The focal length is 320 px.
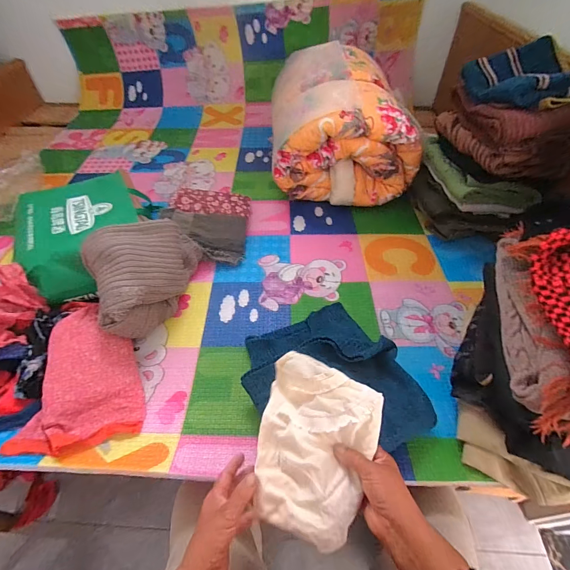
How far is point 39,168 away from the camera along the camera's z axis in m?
1.10

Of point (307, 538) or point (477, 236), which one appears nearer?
point (307, 538)

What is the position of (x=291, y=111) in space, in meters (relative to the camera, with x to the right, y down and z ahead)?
(0.021, -0.552, 1.017)

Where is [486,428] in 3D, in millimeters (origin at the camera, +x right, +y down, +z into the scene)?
(338, 241, 536)

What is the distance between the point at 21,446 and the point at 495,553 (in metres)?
1.12

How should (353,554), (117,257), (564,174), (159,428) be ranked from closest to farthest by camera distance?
1. (159,428)
2. (117,257)
3. (564,174)
4. (353,554)

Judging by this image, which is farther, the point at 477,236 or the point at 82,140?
the point at 82,140

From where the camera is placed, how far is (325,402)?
43.9 cm

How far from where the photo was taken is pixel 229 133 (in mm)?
1453

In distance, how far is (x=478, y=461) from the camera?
53.0 cm

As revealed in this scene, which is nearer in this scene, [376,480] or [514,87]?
[376,480]

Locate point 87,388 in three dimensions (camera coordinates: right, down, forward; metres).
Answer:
(-0.367, 0.193, 0.594)

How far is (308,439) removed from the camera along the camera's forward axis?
1.421 feet

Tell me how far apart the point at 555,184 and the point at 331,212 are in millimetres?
556

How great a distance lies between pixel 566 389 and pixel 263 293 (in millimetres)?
584

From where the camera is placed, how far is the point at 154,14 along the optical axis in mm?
1458

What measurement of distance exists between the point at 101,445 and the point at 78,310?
1.026 feet

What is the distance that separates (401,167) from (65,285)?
966 mm

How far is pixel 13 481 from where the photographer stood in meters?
1.01

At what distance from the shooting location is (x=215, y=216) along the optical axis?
36.91 inches

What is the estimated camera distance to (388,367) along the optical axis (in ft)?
2.02

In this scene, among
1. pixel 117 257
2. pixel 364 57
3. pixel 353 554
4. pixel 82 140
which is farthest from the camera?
pixel 82 140

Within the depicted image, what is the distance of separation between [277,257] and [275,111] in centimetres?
60.8
